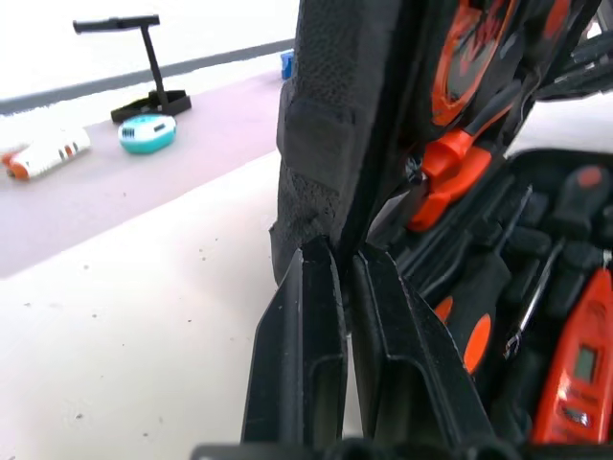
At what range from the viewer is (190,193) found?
32.2cm

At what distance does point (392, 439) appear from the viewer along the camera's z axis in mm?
64

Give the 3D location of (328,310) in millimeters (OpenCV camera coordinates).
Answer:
(4, 14, 66)

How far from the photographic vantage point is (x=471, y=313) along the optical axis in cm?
14.7

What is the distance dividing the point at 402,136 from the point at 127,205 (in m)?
0.293

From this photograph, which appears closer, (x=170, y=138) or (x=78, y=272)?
(x=78, y=272)

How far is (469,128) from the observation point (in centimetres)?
14.9

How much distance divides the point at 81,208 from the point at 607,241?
14.47 inches

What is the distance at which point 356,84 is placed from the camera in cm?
7.5

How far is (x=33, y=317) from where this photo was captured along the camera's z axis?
0.671 ft

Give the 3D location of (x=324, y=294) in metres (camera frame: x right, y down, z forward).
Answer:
(0.003, 0.012, 0.069)

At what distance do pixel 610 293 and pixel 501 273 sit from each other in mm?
42

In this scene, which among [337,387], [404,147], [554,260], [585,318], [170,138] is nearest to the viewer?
[337,387]

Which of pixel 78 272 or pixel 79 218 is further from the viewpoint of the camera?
pixel 79 218

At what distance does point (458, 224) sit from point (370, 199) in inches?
4.46

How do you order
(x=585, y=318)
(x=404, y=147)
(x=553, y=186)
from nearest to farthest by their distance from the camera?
(x=404, y=147)
(x=585, y=318)
(x=553, y=186)

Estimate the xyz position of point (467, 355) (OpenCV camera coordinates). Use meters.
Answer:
(0.058, 0.045, 0.133)

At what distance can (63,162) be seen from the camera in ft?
1.371

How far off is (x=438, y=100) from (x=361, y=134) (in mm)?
27

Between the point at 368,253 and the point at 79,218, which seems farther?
the point at 79,218

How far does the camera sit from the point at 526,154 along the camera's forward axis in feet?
0.756

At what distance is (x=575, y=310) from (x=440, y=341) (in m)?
0.120

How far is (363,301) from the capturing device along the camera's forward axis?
7.1 centimetres
